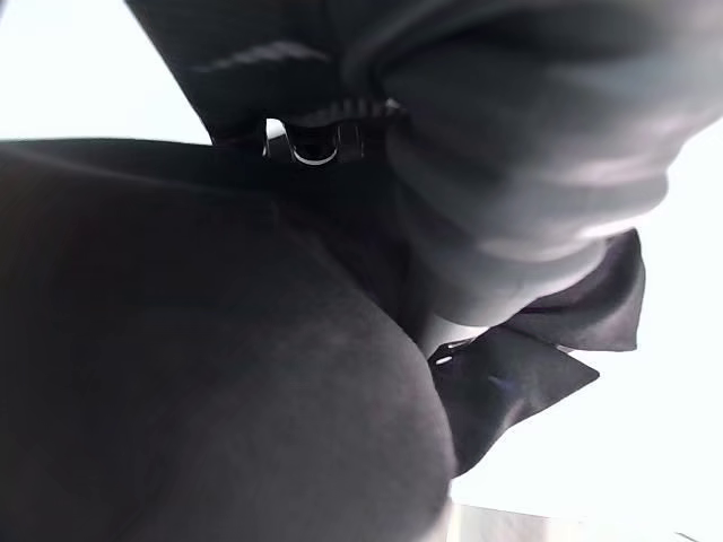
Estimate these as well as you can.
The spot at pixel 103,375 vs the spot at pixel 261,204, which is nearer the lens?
the spot at pixel 103,375
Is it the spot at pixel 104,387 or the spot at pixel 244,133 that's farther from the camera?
the spot at pixel 244,133
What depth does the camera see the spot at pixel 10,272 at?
7.5 centimetres
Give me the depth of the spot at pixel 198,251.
8.7 centimetres
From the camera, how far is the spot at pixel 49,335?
6.7 centimetres
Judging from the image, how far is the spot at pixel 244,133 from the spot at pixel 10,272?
7.0 centimetres
